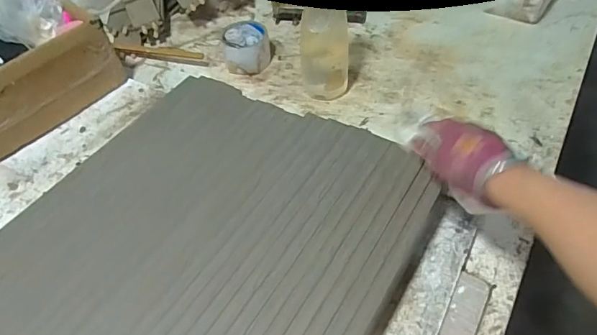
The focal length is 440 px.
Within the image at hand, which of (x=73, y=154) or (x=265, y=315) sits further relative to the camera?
(x=73, y=154)

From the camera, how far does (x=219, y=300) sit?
419 mm

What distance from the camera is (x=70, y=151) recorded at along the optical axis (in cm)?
65.5

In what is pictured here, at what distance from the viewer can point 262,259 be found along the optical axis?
0.445 metres

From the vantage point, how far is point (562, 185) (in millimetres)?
322

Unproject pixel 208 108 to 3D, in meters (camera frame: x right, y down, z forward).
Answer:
(-0.122, -0.079, 0.597)

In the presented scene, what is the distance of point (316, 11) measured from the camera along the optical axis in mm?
623

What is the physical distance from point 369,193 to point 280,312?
16.5cm

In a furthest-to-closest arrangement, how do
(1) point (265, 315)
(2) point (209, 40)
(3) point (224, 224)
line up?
(2) point (209, 40) → (3) point (224, 224) → (1) point (265, 315)

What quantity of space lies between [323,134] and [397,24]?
43.6cm

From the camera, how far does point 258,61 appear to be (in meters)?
0.776

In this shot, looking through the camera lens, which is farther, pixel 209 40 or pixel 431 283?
pixel 209 40

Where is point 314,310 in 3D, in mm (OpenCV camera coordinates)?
(15, 131, 407)

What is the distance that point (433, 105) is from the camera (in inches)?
27.76

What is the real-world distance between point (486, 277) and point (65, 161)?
58.7 centimetres

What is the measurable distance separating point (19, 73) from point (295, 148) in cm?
40.3

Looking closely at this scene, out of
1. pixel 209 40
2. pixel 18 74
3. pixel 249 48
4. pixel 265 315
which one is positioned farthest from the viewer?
pixel 209 40

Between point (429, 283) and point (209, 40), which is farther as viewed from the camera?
point (209, 40)

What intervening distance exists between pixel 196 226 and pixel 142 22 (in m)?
0.520

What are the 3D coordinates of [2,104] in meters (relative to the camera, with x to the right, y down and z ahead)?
(-0.407, -0.087, 0.607)

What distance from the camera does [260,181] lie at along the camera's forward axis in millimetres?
513

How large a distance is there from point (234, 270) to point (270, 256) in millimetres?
38

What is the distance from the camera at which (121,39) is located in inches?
33.27
